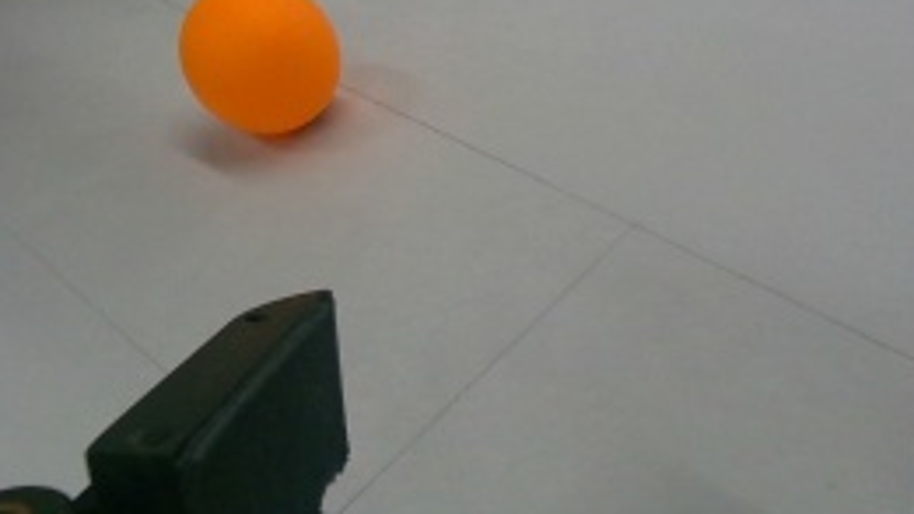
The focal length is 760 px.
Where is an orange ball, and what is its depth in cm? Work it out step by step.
Location: (257, 43)
Endpoints: (180, 55), (337, 55)
Size in the image = 337 - 180 = 157 px
Physical size ~ 3.8 cm
Depth = focal length * physical size / size in the image = 760 * 3.8 / 157 = 18.4 cm
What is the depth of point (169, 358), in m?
0.164
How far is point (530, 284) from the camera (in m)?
0.171
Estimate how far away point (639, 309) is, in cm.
16.5
